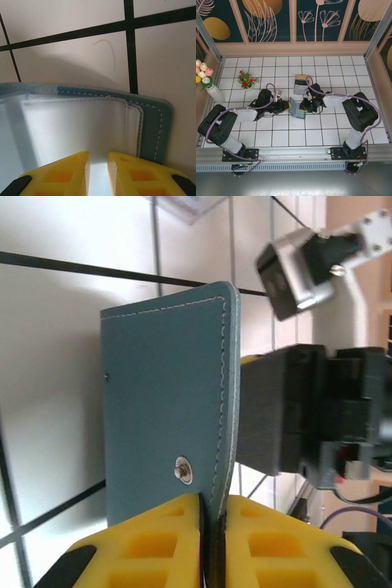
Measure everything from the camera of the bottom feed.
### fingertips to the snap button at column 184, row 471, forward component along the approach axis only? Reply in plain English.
In the pointing direction, the distance still to close between the jaws and the snap button at column 184, row 471 is 9 mm.

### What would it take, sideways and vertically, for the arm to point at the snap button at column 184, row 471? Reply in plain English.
The sideways and vertical offset from the gripper's axis to the snap button at column 184, row 471 is 9 mm left and 8 mm up.

